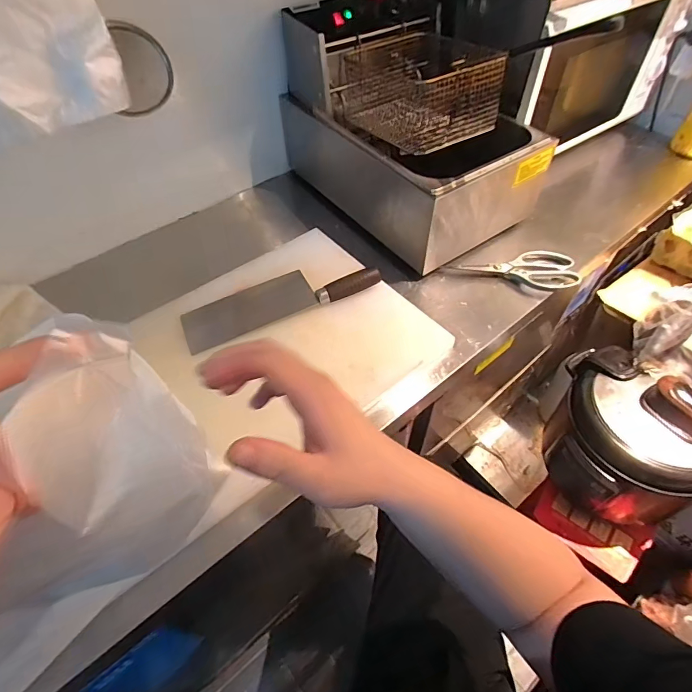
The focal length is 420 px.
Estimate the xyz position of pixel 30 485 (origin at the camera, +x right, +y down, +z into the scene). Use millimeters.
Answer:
(-126, 56, 167)

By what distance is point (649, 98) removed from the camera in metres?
0.917

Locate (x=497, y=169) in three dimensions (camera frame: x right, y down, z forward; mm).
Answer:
(226, -263, 624)

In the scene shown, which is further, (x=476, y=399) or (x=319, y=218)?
(x=476, y=399)

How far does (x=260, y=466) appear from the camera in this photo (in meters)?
0.239

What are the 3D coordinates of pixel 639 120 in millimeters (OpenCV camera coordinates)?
(663, -511, 948)

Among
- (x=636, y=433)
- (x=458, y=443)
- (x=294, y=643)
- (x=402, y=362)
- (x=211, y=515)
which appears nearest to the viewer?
(x=211, y=515)

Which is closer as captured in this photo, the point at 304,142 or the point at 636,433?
the point at 636,433

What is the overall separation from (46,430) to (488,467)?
3.661ft

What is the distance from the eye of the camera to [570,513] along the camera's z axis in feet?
2.709

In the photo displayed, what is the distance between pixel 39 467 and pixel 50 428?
0.053 feet

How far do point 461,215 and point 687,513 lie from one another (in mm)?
742

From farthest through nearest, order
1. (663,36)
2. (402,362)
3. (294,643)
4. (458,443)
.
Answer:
(458,443)
(294,643)
(663,36)
(402,362)

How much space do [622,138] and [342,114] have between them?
69.9 cm

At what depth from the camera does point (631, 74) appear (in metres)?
0.848

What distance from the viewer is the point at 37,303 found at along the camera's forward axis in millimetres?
672

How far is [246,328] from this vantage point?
2.085ft

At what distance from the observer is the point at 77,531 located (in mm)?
196

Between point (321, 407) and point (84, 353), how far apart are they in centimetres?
13.4

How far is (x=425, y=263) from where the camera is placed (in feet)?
2.215

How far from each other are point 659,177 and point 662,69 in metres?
0.210

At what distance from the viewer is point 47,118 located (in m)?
0.541
